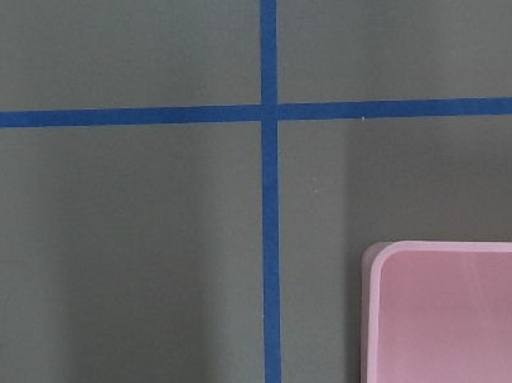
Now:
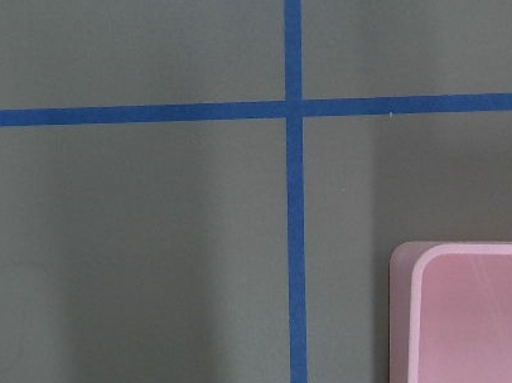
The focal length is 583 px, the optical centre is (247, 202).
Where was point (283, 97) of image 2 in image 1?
[258, 101]
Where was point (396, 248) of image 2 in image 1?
[368, 248]
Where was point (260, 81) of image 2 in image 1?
[236, 85]
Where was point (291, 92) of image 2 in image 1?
[267, 96]
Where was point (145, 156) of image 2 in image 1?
[125, 158]
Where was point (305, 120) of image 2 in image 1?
[280, 123]
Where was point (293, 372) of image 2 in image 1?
[267, 370]
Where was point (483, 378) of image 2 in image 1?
[453, 377]
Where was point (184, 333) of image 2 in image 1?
[161, 330]
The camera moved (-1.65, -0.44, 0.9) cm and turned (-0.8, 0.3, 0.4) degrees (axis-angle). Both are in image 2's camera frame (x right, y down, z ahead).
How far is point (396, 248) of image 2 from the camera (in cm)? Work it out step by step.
In image 1: (368, 248)
Lens distortion: small
Without the rotation = (368, 248) rotated by (0.8, -0.3, -0.4) degrees = (365, 239)
Disparity in x = 365 - 396 = -31 px
Pixels from centre = 365 - 247 = 118 px
Depth = (focal length * move right - pixels from centre * move ahead) / disparity = (583 * (-1.65) - 118 * 0.9) / (-31) = (-961.95 - 106.2) / (-31) = -1068.15 / (-31) = 34.5 cm
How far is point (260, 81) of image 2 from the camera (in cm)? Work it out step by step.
In image 1: (236, 85)
Lens distortion: small
Without the rotation = (236, 85) rotated by (0.8, -0.3, -0.4) degrees = (232, 77)
Disparity in x = 232 - 260 = -28 px
Pixels from centre = 232 - 247 = -15 px
Depth = (focal length * move right - pixels from centre * move ahead) / disparity = (583 * (-1.65) - (-15) * 0.9) / (-28) = (-961.95 - (-13.5)) / (-28) = -948.45 / (-28) = 33.9 cm
